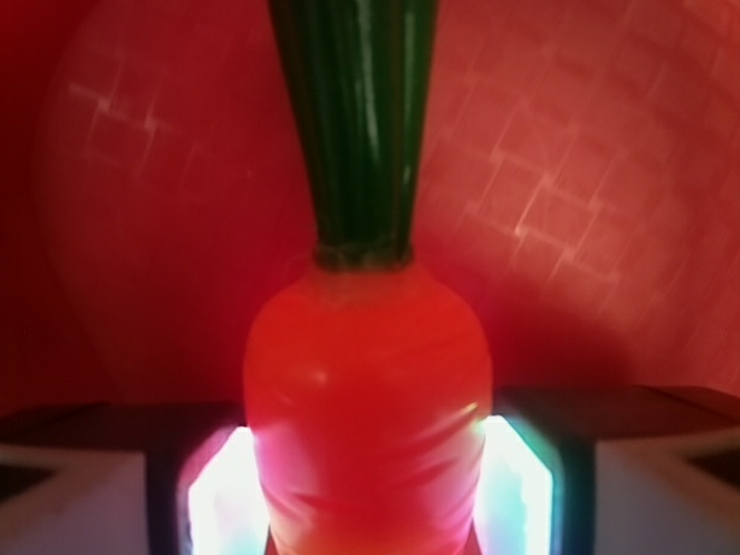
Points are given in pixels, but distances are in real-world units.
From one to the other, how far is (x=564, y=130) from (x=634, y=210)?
1.8 cm

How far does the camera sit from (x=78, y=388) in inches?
2.70

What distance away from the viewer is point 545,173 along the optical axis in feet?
0.21

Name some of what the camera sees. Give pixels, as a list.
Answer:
- carrot [365,411]

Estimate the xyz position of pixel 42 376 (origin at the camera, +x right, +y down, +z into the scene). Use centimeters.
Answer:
(-6.1, 1.8, 6.7)

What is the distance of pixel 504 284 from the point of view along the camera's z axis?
68 millimetres

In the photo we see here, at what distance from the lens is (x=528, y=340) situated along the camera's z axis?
0.07m

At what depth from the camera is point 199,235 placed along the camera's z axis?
64 millimetres

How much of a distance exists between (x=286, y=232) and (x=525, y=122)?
4.2cm

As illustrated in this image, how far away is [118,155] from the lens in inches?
2.38

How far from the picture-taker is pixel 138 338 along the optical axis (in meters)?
0.07

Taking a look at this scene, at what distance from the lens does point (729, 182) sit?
0.07m

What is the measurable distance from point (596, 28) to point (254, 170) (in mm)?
58

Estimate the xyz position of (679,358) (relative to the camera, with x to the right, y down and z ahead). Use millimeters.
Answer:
(58, 15, 72)

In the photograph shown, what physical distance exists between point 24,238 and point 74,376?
2.6 centimetres
